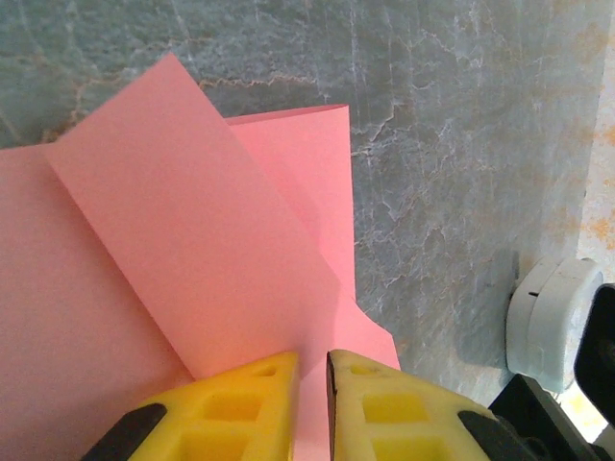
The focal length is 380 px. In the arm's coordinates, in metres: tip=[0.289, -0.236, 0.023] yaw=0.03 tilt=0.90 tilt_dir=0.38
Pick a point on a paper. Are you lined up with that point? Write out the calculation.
Paper: at (193, 239)
Spot straight below the gripper: (301, 368)
Gap right in the picture ≈ -0.026 m
Gap up in the picture ≈ 0.037 m
Picture right, in the arm's axes = (cos(yaw), sin(yaw)) = (cos(0.03), sin(0.03)) = (1.000, 0.030)
Picture up, in the arm's axes = (-sin(yaw), cos(yaw)) = (-0.030, 1.000)
Move = gap right × picture right + gap up × picture up = -0.026 × (1.000, 0.030) + 0.037 × (-0.030, 1.000) = (-0.027, 0.036) m
Goal = tip + move = (0.289, -0.236) + (-0.027, 0.036) = (0.262, -0.200) m
Distance to move = √((-0.027)² + 0.036²) = 0.045 m
Lined up (within 0.02 m)? 0.045 ≥ 0.02, so no
